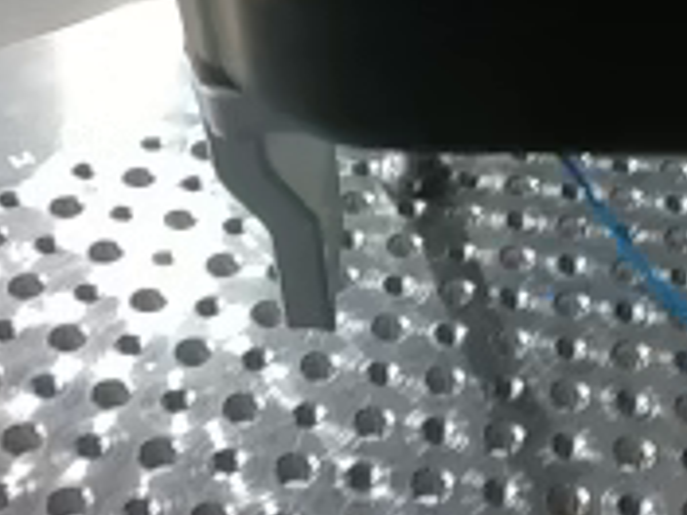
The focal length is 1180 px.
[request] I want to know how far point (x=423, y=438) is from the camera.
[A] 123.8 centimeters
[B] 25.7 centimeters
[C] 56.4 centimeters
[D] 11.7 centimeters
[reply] [B]
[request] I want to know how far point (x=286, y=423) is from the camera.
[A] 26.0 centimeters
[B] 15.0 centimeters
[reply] [A]
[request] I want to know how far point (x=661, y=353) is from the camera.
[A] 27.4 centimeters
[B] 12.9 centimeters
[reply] [A]
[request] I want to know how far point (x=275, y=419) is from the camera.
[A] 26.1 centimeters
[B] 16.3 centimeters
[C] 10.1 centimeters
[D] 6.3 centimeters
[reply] [A]
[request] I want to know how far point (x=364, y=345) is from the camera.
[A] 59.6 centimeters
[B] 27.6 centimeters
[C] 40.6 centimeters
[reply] [B]
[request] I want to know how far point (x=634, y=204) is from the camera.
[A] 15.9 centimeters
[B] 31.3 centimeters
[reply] [B]
